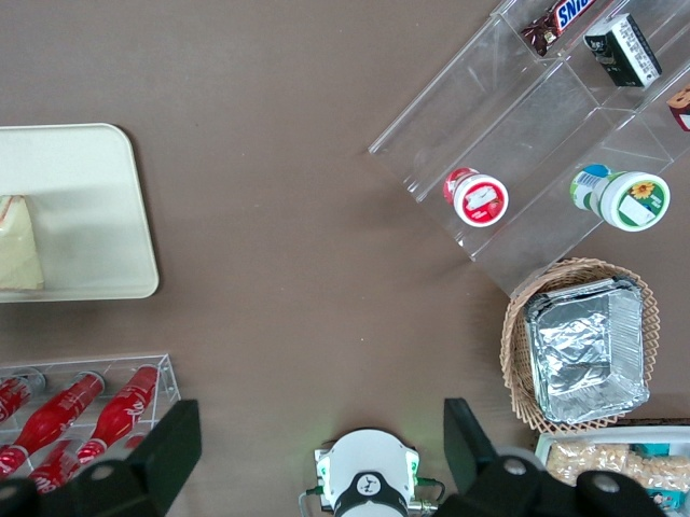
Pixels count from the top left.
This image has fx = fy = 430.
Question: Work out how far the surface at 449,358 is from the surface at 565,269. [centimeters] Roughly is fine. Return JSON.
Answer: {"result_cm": 23}

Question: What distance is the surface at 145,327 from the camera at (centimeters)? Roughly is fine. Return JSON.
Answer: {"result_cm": 69}

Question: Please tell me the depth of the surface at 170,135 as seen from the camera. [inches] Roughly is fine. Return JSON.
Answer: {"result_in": 23}

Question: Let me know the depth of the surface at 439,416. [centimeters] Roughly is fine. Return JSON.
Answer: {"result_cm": 75}

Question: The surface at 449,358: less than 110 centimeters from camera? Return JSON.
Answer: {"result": true}

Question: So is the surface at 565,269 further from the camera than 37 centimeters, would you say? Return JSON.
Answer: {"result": true}

